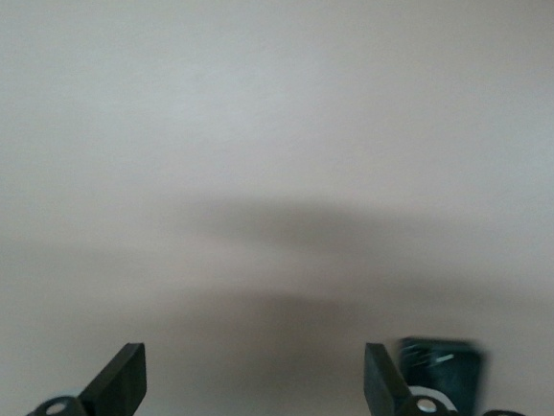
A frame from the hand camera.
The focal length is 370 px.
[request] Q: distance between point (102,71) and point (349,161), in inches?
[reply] Around 8 inches, point to point.
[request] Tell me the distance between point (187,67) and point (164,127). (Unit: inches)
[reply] Estimated: 2 inches.
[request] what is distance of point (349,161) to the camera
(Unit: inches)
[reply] Close to 11 inches.
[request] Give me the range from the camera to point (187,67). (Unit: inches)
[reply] Point (187,67) sits about 11 inches away.
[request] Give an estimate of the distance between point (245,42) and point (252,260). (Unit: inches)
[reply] Somewhere around 7 inches.
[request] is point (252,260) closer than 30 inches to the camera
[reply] Yes.
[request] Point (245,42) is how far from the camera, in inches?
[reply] It's 11 inches away.
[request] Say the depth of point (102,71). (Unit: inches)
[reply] Point (102,71) sits about 11 inches away.
